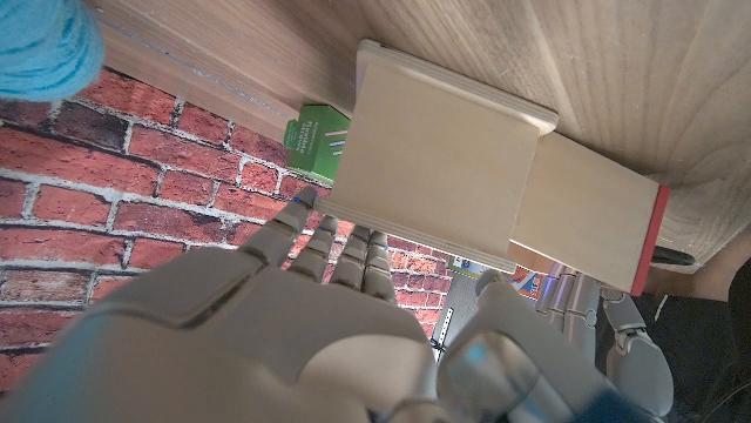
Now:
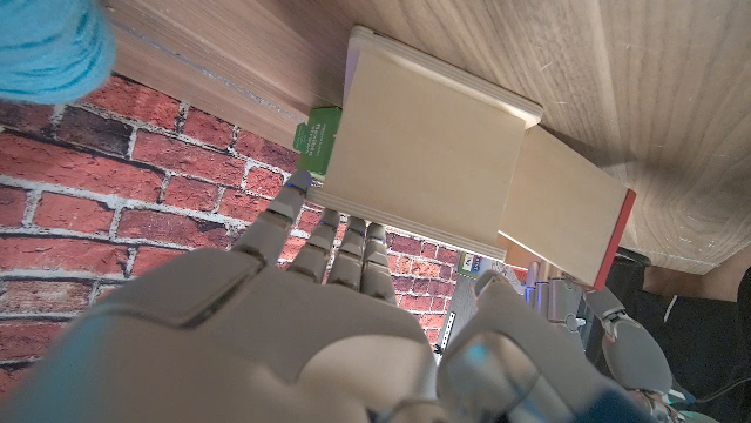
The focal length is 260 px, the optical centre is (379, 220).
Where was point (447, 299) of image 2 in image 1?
[442, 294]
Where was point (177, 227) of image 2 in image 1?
[173, 220]
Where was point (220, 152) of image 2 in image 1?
[215, 147]
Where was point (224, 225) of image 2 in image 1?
[220, 219]
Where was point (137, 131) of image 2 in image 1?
[133, 126]
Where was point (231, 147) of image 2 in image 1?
[226, 142]
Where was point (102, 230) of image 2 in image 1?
[99, 223]
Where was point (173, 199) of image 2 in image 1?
[168, 193]
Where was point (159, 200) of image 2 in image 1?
[155, 194]
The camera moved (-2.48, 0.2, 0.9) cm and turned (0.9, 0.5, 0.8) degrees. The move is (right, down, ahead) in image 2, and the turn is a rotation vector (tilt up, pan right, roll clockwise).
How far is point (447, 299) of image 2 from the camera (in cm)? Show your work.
Match in image 1: (442, 294)
Lens distortion: small
With the camera's turn undone = (442, 294) rotated by (-0.9, -0.5, -0.8) degrees = (441, 297)
Parallax in x = 441 − 447 = -6 px, too small to triangulate
Depth ≈ 134.5 cm
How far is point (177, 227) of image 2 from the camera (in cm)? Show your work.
Match in image 1: (173, 220)
Lens distortion: small
With the camera's turn undone = (173, 220) rotated by (-0.9, -0.5, -0.8) degrees = (169, 227)
Parallax in x = 169 − 177 = -8 px, too small to triangulate
Depth ≈ 55.1 cm
